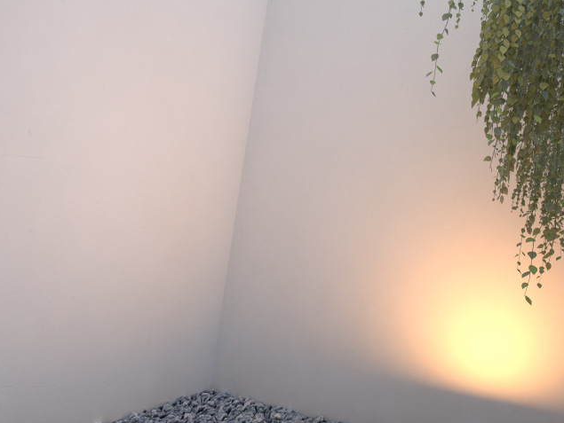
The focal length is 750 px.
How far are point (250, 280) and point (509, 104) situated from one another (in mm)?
2326

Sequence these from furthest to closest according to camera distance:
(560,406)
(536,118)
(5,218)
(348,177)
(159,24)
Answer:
(348,177), (159,24), (560,406), (5,218), (536,118)

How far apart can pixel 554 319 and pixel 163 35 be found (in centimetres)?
221

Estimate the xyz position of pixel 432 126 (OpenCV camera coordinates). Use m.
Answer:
(0.72, -0.43, 3.68)

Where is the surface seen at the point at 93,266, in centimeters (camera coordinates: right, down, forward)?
(-75, 24, 348)

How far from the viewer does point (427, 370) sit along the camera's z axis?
144 inches

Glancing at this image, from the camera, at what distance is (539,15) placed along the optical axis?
6.39 feet

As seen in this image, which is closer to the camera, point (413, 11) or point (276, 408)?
point (413, 11)

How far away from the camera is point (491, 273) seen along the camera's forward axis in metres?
3.49

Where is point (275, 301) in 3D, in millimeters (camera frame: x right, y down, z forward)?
(-16, 481, 4109)

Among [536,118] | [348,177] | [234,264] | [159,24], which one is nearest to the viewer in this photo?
[536,118]

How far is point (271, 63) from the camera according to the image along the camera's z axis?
4.17 meters

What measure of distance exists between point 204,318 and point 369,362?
0.92m

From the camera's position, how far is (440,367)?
3610 millimetres

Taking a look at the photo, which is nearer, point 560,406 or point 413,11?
point 560,406

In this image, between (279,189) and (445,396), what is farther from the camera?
(279,189)

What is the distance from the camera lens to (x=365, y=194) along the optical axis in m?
3.86

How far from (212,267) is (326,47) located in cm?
129

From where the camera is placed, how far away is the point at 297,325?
4040 mm

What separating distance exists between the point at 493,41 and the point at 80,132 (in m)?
1.89

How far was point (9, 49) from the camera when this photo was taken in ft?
9.82

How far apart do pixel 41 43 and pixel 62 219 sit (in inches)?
26.7

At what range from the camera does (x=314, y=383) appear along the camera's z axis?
156 inches
